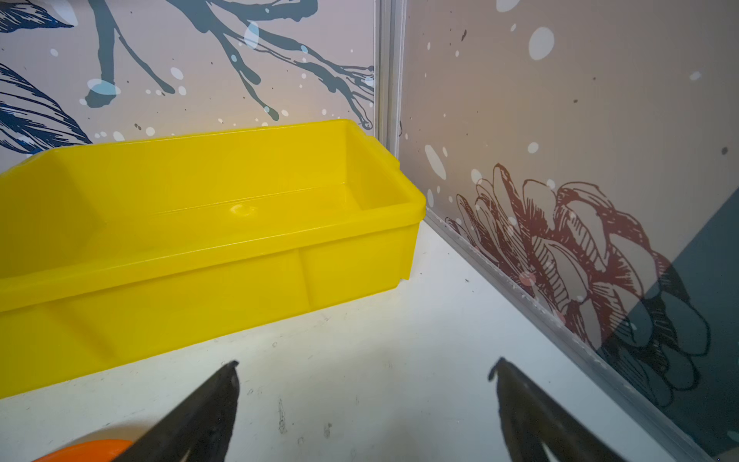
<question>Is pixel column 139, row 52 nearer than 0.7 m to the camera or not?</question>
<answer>yep</answer>
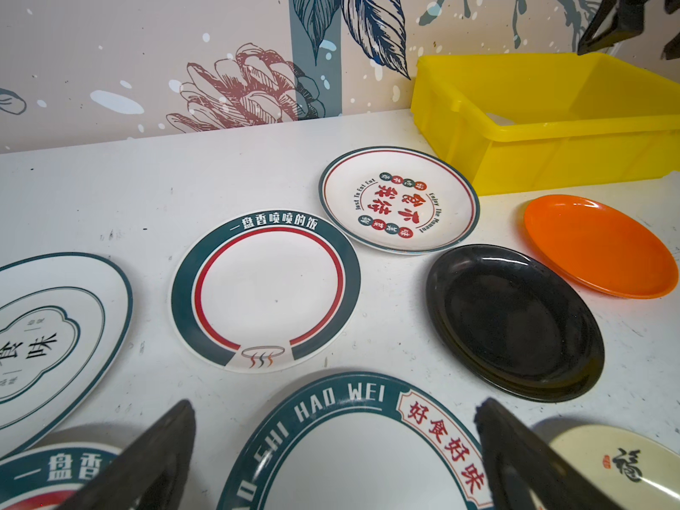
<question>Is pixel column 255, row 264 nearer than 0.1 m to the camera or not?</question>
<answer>nope</answer>
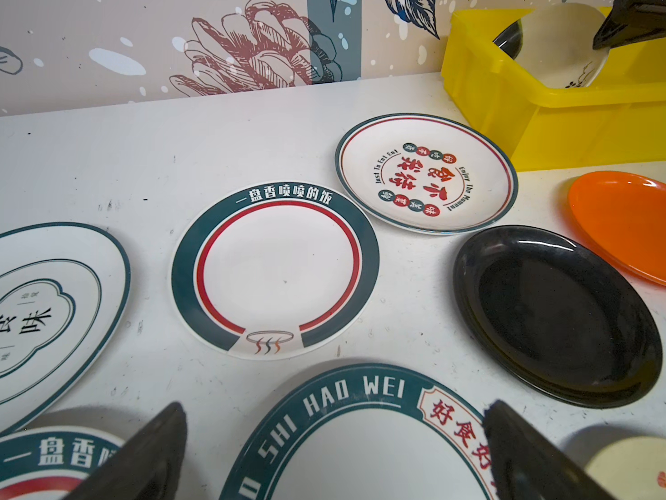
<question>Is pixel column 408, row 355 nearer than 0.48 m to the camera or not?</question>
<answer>yep</answer>
